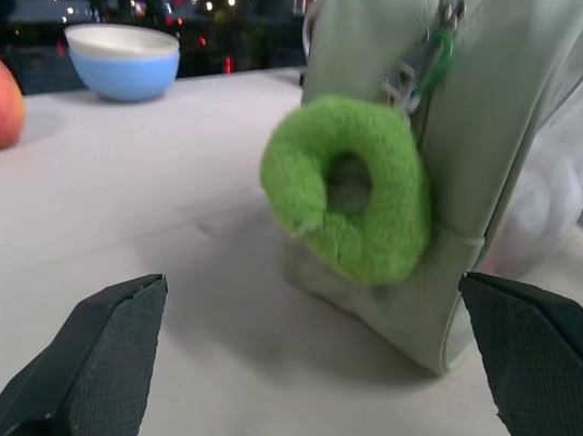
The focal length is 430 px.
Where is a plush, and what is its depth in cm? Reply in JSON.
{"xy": [346, 185], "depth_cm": 14.9}
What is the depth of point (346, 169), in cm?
14.6
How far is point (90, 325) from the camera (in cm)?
7.1
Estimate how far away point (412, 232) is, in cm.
14.1
